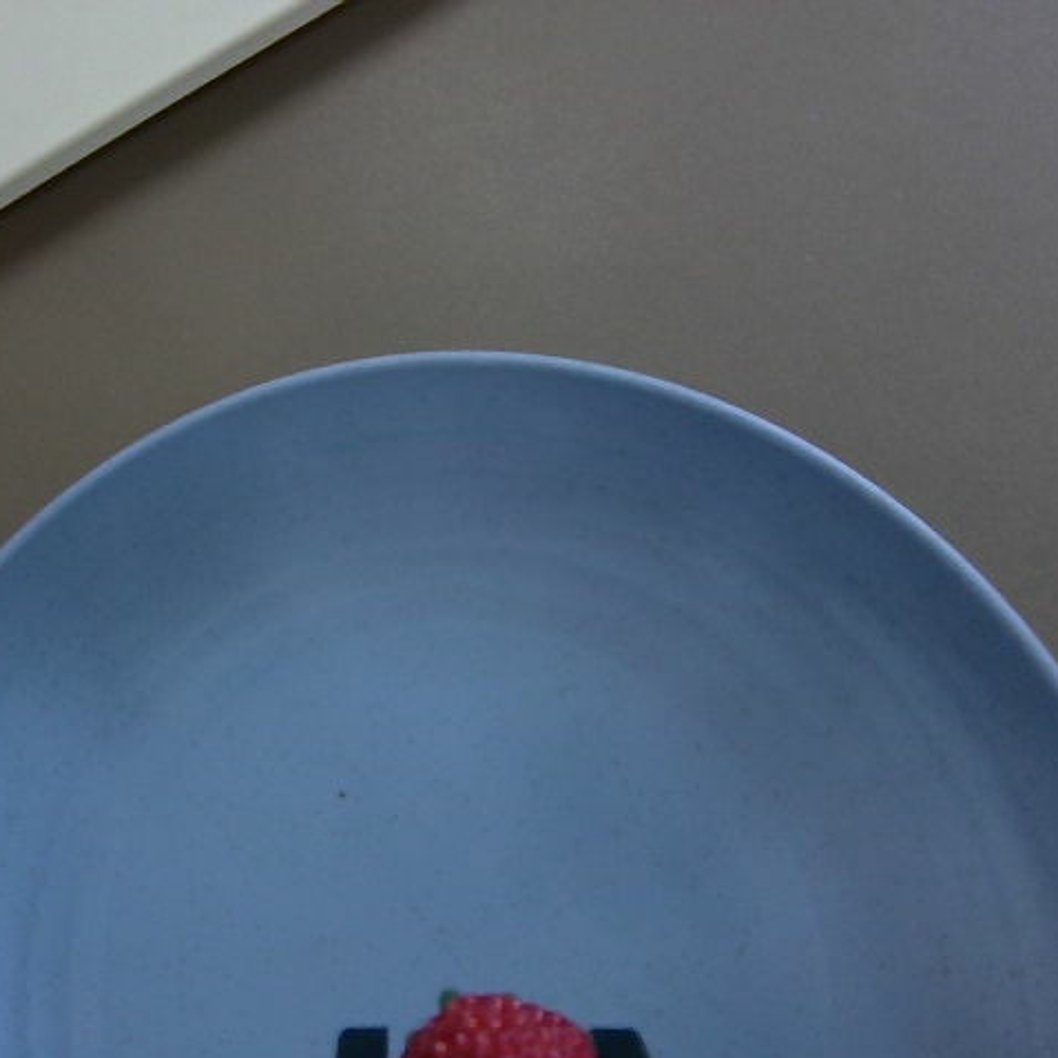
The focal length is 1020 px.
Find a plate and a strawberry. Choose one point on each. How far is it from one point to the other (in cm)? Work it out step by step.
Plate: pixel (468, 662), depth ≈ 20.1 cm
Strawberry: pixel (499, 1032), depth ≈ 13.9 cm
Difference in the image plane ≈ 4.2 cm
Depth difference = 20.1 - 13.9 = 6.2 cm
Total distance = sqrt(difference in the image plane^2 + depth difference^2) = sqrt(4.2^2 + 6.2^2) = 7.5 cm
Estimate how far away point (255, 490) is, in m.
0.201
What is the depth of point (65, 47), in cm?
25.9
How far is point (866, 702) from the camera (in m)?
0.183
